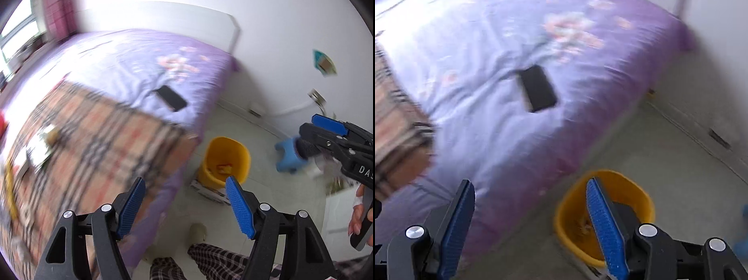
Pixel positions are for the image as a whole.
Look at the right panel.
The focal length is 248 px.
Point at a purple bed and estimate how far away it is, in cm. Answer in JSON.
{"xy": [492, 37], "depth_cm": 80.9}
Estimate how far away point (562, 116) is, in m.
0.562
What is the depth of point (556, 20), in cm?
80.4
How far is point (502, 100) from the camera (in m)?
0.620
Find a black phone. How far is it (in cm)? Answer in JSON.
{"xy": [537, 87], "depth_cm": 63.0}
